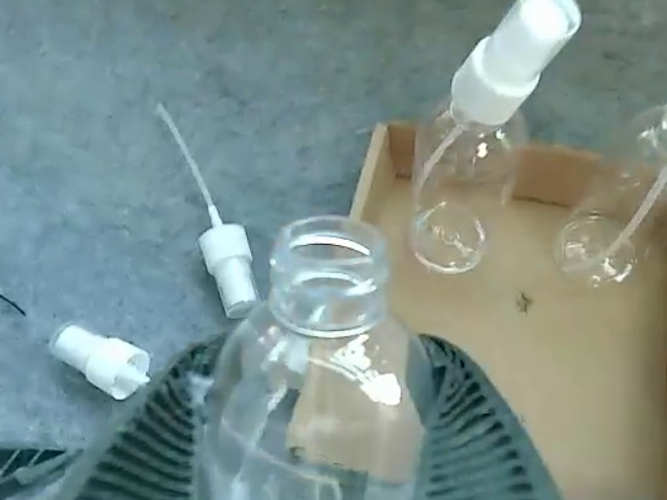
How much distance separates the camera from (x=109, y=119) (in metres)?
0.34

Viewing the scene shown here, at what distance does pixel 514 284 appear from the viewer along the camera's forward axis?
271 millimetres

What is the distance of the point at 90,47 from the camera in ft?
1.19

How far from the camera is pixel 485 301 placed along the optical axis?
10.59 inches

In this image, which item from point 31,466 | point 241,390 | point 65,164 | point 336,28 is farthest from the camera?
point 336,28

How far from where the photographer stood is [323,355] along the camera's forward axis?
10.6cm

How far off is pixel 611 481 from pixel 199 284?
202 millimetres

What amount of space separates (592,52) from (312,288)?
0.30 meters

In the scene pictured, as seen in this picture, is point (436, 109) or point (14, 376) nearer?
point (436, 109)

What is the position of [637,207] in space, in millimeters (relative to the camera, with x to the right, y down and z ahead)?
(116, -16, 217)

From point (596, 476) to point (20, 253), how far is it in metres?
0.29

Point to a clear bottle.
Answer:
(329, 317)

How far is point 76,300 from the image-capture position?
288mm

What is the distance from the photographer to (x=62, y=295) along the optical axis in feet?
0.95

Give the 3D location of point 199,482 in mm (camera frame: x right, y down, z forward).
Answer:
(-20, 35, 86)

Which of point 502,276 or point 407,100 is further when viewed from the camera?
point 407,100

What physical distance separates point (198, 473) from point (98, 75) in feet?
1.06

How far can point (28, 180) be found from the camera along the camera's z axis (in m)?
0.32
